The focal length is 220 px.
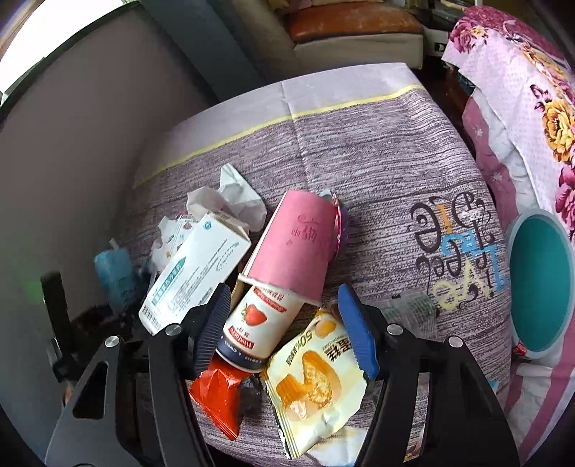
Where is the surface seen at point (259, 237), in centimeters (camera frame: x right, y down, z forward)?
(-2.8, 0.7, 24.7)

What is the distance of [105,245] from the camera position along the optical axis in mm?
381

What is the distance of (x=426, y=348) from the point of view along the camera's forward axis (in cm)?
6.2

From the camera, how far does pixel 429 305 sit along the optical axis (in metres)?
0.162

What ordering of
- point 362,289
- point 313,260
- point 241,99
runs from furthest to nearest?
point 241,99
point 362,289
point 313,260

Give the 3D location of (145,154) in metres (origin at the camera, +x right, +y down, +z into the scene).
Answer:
(-0.341, -0.191, 0.444)

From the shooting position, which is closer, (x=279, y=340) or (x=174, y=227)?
(x=279, y=340)

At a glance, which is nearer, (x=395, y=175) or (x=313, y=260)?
(x=313, y=260)

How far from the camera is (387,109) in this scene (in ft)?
0.847

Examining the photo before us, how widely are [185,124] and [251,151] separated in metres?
0.237

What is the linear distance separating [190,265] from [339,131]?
0.245 m

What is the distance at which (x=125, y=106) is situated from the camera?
1.343ft

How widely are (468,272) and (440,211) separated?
72 millimetres

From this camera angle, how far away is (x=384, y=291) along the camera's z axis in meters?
0.188

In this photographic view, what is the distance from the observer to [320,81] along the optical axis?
326 mm

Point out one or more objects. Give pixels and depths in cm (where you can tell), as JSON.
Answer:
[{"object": "red wrapper", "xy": [219, 395], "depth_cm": 16.5}, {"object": "white box", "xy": [194, 273], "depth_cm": 18.7}, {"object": "yellow snack wrapper", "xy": [316, 381], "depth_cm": 13.1}, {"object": "purple-grey striped bed cover", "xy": [377, 151], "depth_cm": 23.8}, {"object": "floral pink quilt", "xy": [520, 108]}, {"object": "teal round bin", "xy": [538, 283]}]

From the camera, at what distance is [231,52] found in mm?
641

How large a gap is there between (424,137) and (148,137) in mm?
658
